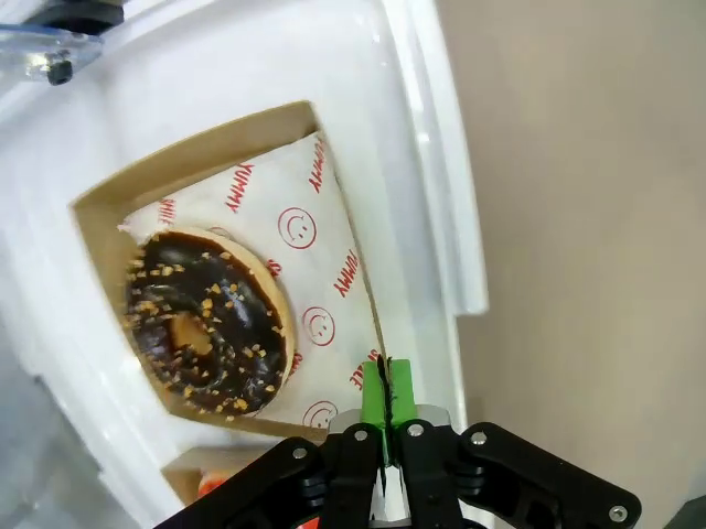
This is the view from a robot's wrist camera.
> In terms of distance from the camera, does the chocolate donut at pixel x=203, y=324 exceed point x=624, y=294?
no
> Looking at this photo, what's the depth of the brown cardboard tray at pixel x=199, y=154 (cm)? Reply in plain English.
Looking through the camera, the brown cardboard tray at pixel x=199, y=154 is about 15.7 cm away.
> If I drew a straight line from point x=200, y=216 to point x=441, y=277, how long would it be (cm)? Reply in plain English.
The real-world distance between point x=200, y=216 and point x=441, y=277 is approximately 11.0 cm.
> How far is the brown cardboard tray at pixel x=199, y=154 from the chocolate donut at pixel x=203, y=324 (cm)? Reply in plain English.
The estimated distance from the chocolate donut at pixel x=203, y=324 to the brown cardboard tray at pixel x=199, y=154 is 7.2 cm.
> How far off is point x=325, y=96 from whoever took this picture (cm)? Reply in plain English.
In this image, the depth of point x=325, y=96 is roughly 16.2 cm.
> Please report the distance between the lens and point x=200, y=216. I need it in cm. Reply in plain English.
Looking through the camera, point x=200, y=216 is about 16.4 cm away.
